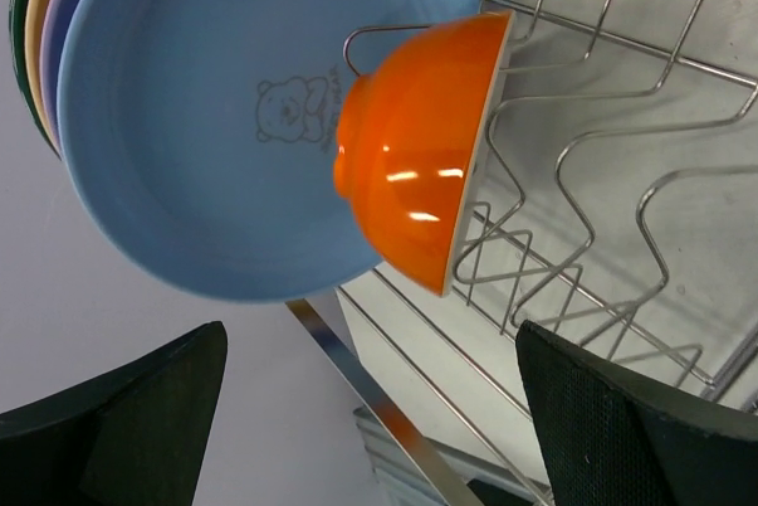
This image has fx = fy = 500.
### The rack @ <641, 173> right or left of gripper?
right

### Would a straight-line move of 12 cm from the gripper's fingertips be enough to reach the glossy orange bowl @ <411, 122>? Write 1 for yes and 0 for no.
1

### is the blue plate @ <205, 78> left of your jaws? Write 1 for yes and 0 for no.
1

